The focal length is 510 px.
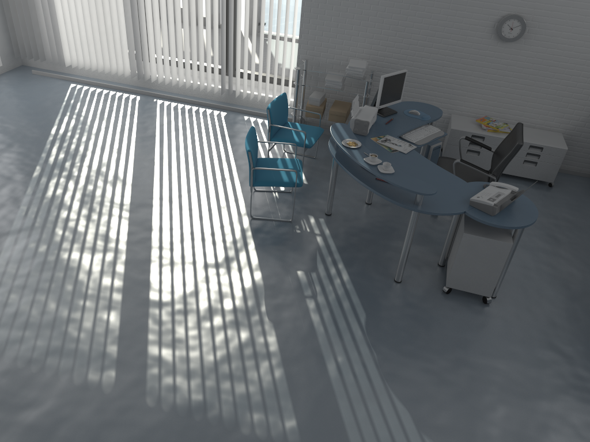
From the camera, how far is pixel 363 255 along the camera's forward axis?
443 centimetres

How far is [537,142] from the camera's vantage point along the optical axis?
5.52 meters

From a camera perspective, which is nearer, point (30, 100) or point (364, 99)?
point (364, 99)

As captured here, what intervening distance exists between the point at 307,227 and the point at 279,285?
2.81ft

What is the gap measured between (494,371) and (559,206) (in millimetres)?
2637

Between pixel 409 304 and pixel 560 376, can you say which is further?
pixel 409 304

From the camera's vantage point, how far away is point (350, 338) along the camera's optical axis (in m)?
3.65

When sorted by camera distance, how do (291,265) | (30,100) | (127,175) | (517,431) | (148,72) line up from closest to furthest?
(517,431) → (291,265) → (127,175) → (30,100) → (148,72)

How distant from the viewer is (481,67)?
223 inches

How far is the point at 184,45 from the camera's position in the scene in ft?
21.3

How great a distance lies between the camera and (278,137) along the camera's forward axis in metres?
5.31

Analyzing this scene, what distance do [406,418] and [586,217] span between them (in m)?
3.36

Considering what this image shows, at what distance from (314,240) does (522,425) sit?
2159 mm

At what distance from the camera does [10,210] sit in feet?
14.9

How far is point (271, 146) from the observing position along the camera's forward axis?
5.46 meters

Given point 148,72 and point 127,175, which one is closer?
point 127,175

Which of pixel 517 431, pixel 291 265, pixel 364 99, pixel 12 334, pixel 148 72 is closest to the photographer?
pixel 517 431

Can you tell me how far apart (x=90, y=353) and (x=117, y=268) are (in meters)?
0.85

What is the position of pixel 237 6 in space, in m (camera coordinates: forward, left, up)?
(6.03, 0.68, 2.54)

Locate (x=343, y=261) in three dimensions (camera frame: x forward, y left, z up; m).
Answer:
(4.35, -0.41, -0.35)

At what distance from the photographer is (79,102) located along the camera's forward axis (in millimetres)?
6575

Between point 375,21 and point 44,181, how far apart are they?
3880 mm

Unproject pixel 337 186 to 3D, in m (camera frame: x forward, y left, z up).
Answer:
(5.37, -0.44, 0.37)
